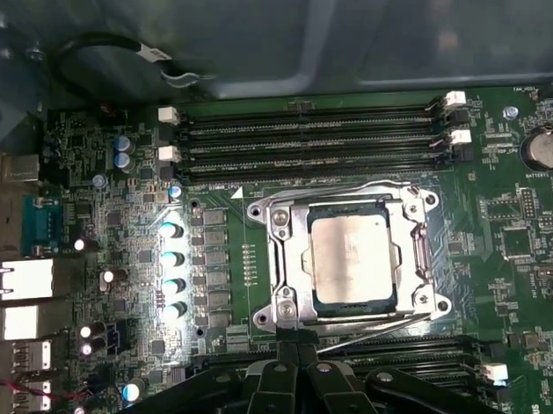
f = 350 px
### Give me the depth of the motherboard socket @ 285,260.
roughly 17.9 cm

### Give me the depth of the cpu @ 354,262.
roughly 17.7 cm

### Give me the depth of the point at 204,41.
roughly 14.9 cm

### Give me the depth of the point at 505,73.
roughly 19.0 cm

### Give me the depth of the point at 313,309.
roughly 17.5 cm

